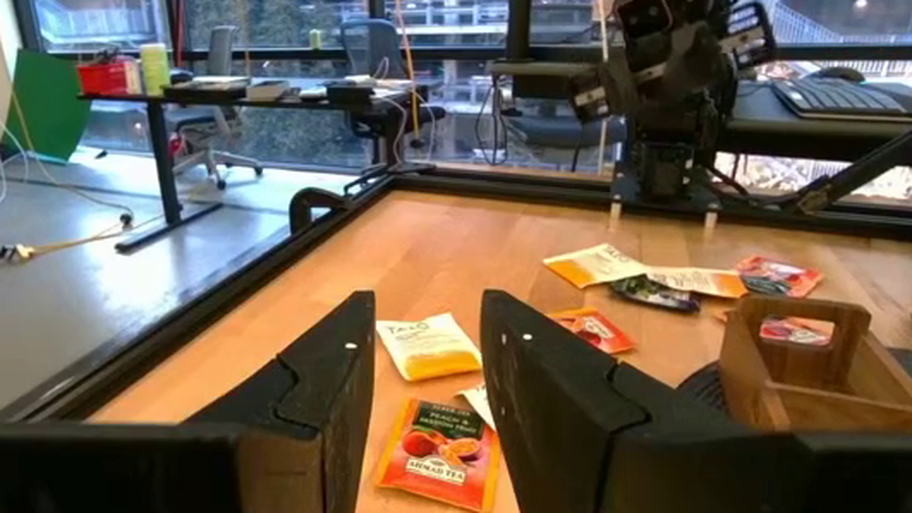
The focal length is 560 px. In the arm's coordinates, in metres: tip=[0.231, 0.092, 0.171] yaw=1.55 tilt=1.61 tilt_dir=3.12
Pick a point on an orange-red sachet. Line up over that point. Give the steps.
Orange-red sachet: pixel (438, 452)
Spot straight below the gripper: below the picture
Gap right in the picture: about 0.023 m
Gap up in the picture: about 0.169 m
Picture right, in the arm's axes = (cos(yaw), sin(yaw)) = (cos(1.55), sin(1.55)) = (0.021, 1.000)
Picture up, in the arm's axes = (-sin(yaw), cos(yaw)) = (-1.000, 0.021)
Move = gap right * picture right + gap up * picture up = 0.023 * (0.021, 1.000) + 0.169 * (-1.000, 0.021) = (-0.169, 0.027) m
Goal = tip + move = (0.231, 0.092) + (-0.169, 0.027) = (0.062, 0.119) m
Distance to move = sqrt((-0.169)^2 + 0.027^2) = 0.171 m
Already lined up (within 0.02 m)? 0.171 >= 0.02, so no
